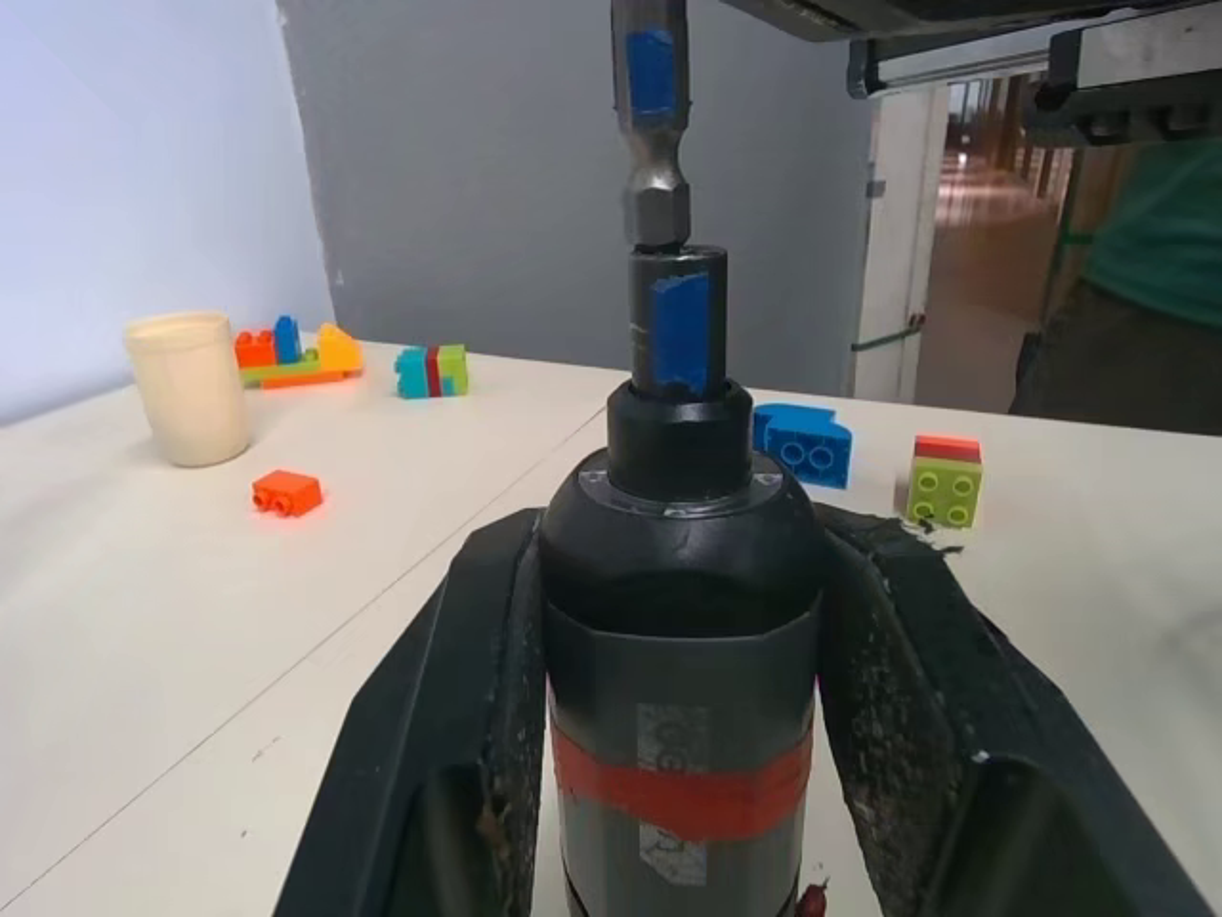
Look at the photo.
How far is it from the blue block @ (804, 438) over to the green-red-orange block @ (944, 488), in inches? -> About 3.0 in.
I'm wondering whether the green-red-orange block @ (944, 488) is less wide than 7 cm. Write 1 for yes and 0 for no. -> 1
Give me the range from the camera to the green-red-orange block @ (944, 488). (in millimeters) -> About 363 mm.
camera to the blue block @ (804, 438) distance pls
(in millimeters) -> About 408 mm.
